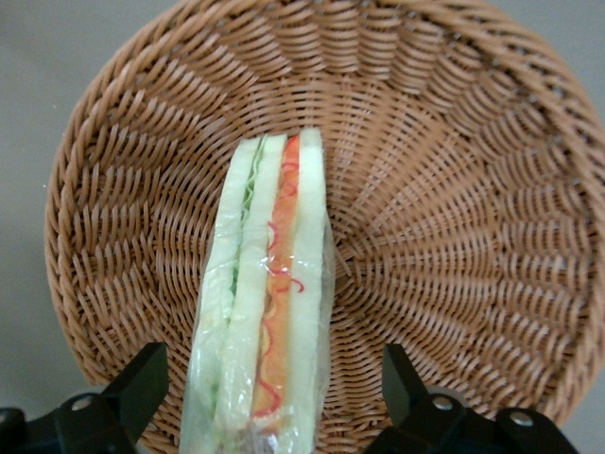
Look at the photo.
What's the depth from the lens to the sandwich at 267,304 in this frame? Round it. The camera is 6 inches from the sandwich at 267,304.
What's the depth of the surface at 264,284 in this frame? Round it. The camera is 6 inches from the surface at 264,284.
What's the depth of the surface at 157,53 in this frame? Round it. The camera is 7 inches from the surface at 157,53.
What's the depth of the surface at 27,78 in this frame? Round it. The camera is 9 inches from the surface at 27,78.
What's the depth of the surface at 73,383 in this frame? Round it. The camera is 11 inches from the surface at 73,383.
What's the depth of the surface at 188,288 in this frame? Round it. The camera is 9 inches from the surface at 188,288.
